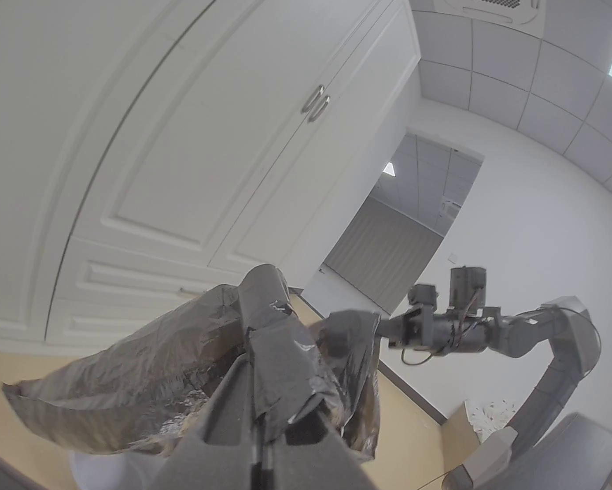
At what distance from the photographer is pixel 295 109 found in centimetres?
58.4

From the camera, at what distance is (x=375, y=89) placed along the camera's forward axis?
31.09 inches

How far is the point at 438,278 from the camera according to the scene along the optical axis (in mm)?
2022

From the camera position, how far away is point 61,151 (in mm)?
232

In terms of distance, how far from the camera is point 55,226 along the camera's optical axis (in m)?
0.275

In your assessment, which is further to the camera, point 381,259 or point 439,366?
point 381,259

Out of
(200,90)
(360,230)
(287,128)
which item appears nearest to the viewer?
(200,90)

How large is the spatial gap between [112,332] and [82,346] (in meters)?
0.109

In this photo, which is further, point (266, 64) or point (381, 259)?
point (381, 259)

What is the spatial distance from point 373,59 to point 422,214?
220.29 inches

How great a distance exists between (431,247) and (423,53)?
4.903 metres

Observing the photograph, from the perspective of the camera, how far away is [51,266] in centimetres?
29.5

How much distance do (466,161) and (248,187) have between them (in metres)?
3.603

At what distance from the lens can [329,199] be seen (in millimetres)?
949

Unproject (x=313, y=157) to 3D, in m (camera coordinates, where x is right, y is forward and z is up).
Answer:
(0.032, 0.751, 0.297)

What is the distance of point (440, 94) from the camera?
220.6cm

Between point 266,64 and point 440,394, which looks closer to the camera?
point 266,64

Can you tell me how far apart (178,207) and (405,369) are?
7.585 feet

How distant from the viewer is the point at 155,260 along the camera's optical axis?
50.8 centimetres

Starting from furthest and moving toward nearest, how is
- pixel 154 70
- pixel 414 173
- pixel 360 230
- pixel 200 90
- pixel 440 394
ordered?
pixel 360 230 → pixel 414 173 → pixel 440 394 → pixel 200 90 → pixel 154 70

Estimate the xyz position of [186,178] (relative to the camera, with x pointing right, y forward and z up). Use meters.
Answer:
(-0.270, 0.461, 0.155)

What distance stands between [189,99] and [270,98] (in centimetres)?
21.5

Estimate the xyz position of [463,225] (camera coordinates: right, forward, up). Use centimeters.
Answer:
(156.3, 206.6, 18.0)
